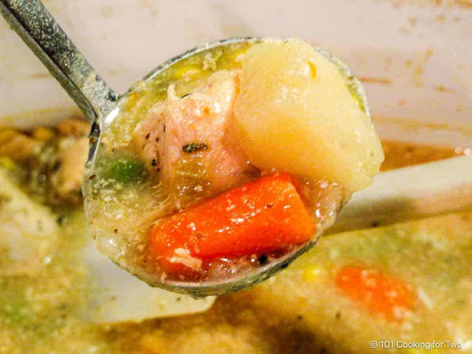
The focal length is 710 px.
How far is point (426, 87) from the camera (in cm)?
23.6
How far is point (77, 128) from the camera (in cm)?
24.9
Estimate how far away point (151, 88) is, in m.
0.187
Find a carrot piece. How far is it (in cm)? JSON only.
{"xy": [233, 224], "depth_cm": 15.3}
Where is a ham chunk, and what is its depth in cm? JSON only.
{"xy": [195, 141], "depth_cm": 16.1}
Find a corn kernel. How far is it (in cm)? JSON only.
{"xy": [186, 71], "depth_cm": 18.8}
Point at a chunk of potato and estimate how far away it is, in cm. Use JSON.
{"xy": [304, 117], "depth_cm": 14.9}
